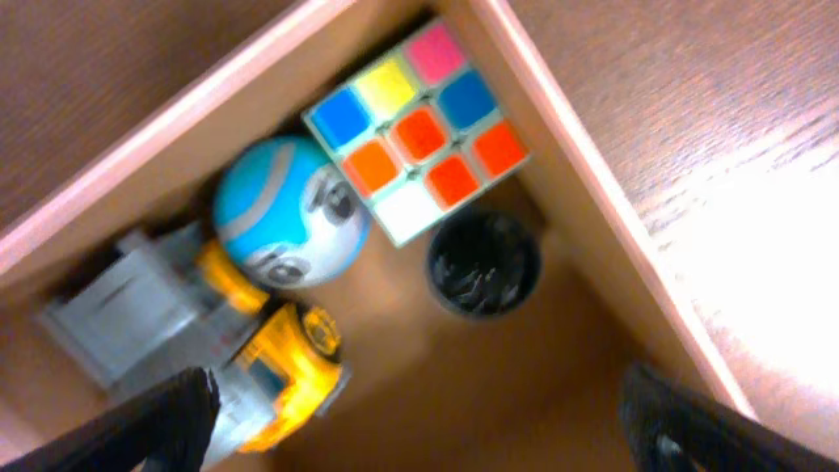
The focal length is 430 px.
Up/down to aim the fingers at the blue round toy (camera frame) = up
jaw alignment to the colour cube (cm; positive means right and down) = [-0.1, -3.8]
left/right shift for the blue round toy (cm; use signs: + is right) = -4.8
